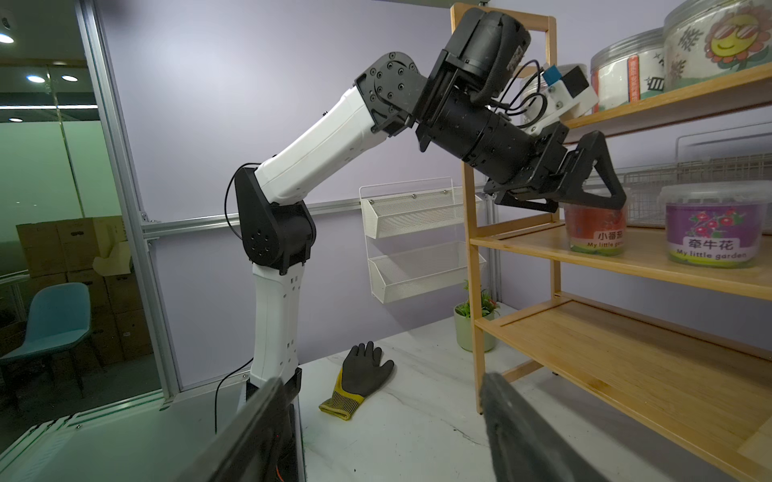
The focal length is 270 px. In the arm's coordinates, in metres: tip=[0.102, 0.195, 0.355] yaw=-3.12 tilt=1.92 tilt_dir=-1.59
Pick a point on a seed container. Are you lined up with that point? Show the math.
Seed container: pixel (598, 232)
Spot straight below the gripper: below the image
Offset right in the image ≈ 0.251 m
Offset up in the image ≈ 0.222 m
Image right, in the arm's axes = (cos(yaw), sin(yaw)) = (cos(-3.12), sin(-3.12)) = (-1.000, -0.022)
Image up, in the arm's axes = (-sin(yaw), cos(yaw)) = (0.022, -1.000)
Move = offset right * image right + offset up * image up = 0.251 * (-1.000, -0.022) + 0.222 * (0.022, -1.000) = (-0.246, -0.228) m
Goal = tip + move = (0.102, 0.195) + (-0.246, -0.228) = (-0.144, -0.033) m
Distance to move = sqrt((-0.246)^2 + (-0.228)^2) = 0.335 m
Lined up (within 0.02 m)? 0.335 >= 0.02, so no
